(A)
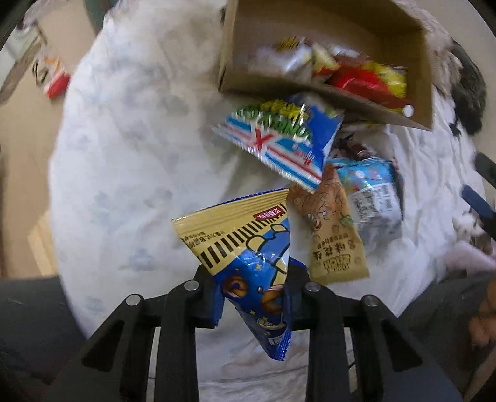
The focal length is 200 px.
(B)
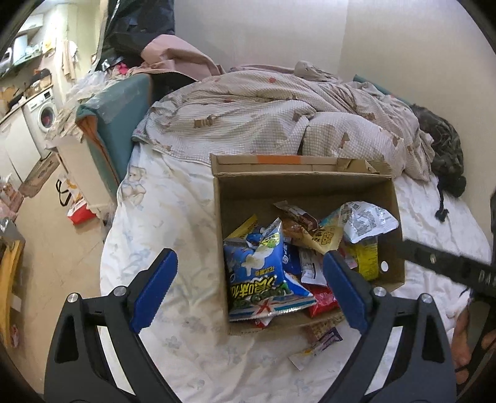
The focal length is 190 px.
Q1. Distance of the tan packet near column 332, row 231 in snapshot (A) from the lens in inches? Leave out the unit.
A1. 6.2

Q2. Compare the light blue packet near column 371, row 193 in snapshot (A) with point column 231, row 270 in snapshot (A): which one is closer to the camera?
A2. point column 231, row 270 in snapshot (A)

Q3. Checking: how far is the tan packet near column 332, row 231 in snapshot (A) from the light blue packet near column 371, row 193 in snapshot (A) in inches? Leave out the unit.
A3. 1.9

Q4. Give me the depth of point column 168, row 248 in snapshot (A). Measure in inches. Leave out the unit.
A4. 6.2

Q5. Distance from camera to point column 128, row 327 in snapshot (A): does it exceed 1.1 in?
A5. yes

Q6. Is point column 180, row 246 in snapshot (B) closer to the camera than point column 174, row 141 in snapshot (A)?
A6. no

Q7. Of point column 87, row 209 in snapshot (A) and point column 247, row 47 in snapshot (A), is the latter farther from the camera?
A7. yes

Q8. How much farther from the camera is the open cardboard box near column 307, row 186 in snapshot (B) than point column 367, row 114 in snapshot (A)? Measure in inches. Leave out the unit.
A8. 3.5

